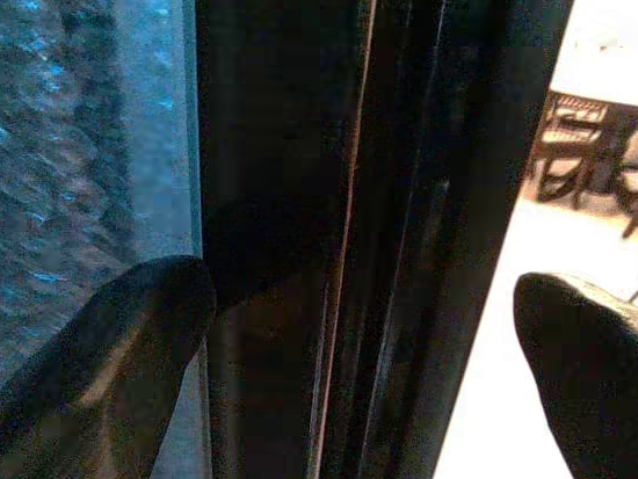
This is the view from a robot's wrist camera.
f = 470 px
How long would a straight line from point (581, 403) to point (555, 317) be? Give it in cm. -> 1.6 cm
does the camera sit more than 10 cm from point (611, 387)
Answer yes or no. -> no
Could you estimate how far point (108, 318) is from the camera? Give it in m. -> 0.070 m
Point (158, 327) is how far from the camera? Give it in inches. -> 2.9 in
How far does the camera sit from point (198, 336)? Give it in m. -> 0.094 m
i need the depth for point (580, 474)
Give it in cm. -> 7.8 cm
